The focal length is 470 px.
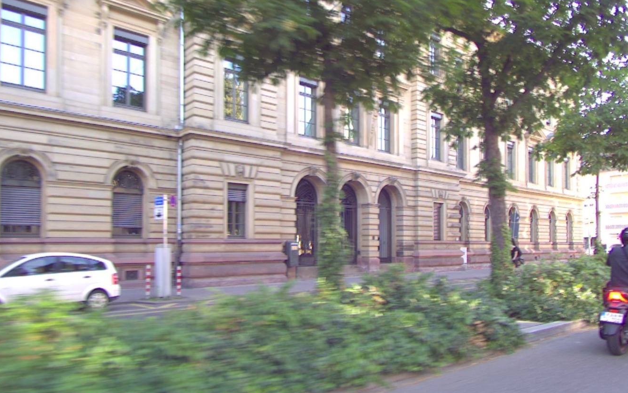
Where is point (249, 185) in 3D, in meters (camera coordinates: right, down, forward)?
(-2.66, -0.42, 19.25)

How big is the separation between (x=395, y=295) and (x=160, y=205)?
10031 millimetres

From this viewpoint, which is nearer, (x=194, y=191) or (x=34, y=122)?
(x=34, y=122)

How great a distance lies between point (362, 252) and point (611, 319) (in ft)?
60.2

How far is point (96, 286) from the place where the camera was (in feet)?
38.5

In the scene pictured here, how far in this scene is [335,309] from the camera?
5.73m

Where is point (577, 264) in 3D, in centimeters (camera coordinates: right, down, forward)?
(575, 144, 1033)

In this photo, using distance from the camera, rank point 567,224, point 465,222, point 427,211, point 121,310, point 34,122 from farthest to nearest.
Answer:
1. point 567,224
2. point 465,222
3. point 427,211
4. point 34,122
5. point 121,310

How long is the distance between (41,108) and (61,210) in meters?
3.18

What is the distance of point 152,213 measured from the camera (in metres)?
15.1

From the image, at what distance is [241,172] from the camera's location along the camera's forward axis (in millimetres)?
18963

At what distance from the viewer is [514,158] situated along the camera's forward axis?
3682cm

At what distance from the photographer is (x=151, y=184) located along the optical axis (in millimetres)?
17302

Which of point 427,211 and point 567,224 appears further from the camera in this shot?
point 567,224

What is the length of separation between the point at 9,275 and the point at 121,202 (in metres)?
6.69

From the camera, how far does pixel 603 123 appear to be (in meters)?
16.4

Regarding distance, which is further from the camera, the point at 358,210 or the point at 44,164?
the point at 358,210

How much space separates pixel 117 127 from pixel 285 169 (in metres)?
7.22

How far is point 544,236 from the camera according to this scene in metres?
39.5

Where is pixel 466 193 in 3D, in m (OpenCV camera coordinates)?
(10.24, -0.14, 31.87)

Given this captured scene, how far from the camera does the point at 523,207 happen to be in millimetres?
37313

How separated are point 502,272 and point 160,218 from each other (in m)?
12.1

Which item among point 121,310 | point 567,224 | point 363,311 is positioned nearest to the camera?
point 363,311
